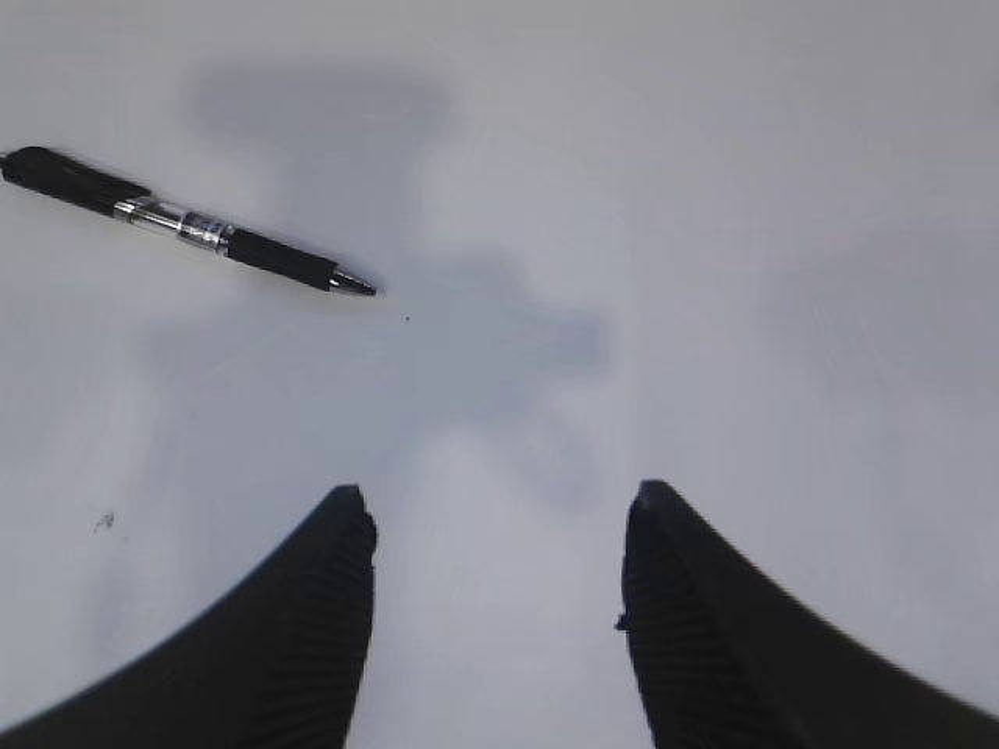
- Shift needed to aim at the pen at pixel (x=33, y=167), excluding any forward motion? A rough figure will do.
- left by 6 inches and up by 1 inch
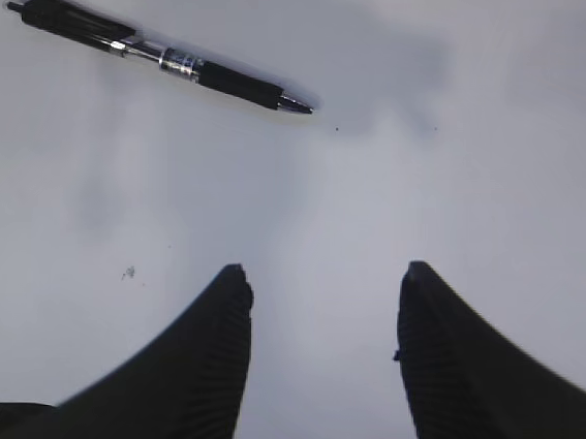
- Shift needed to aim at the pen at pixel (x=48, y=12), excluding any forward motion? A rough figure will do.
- left by 5 inches and up by 2 inches
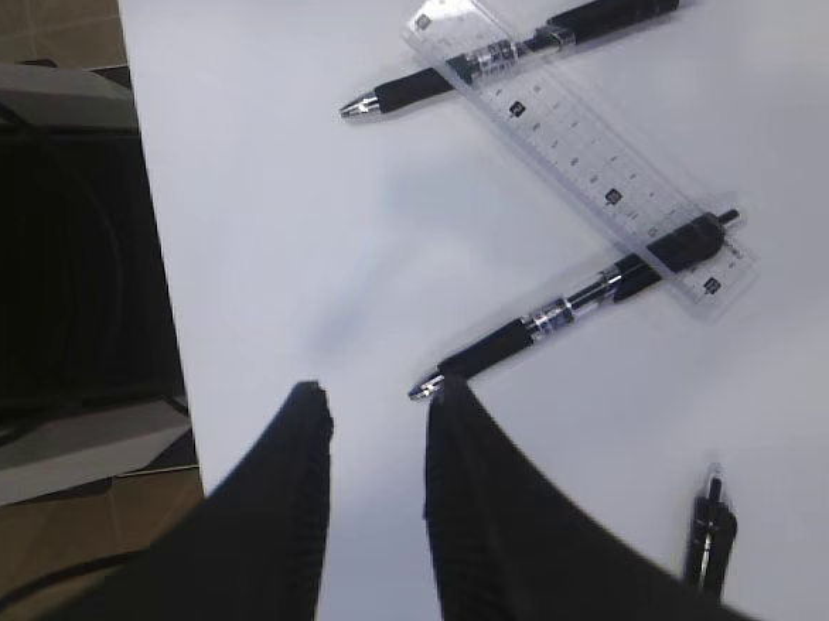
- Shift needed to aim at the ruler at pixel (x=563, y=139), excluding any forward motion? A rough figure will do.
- right by 3 inches and up by 0 inches
